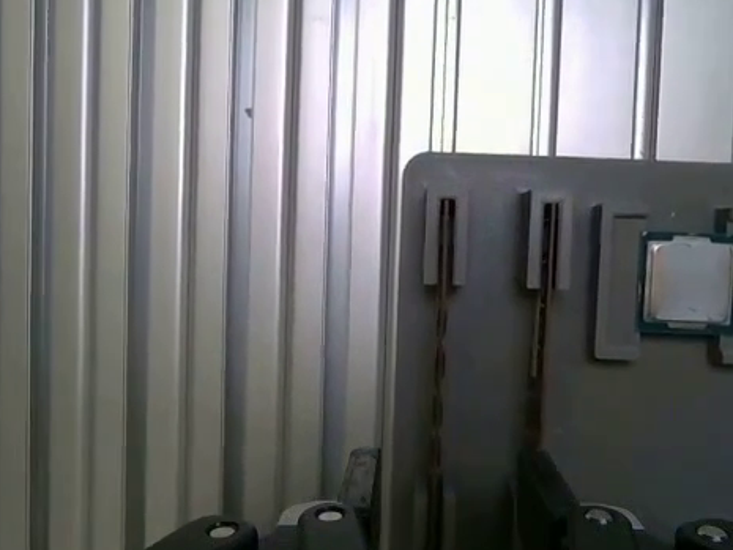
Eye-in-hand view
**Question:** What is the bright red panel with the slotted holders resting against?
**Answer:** The panel is grey, not red; it's against a ridged metallic surface.

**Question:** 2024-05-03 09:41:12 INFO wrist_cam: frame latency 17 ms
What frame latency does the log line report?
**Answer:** 17 ms

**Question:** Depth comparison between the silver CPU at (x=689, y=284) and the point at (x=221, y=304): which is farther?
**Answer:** The point at (x=221, y=304).

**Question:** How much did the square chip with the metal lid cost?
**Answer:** The photo doesn't show what the chip cost, so I can't tell.

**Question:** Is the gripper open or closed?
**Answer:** Open

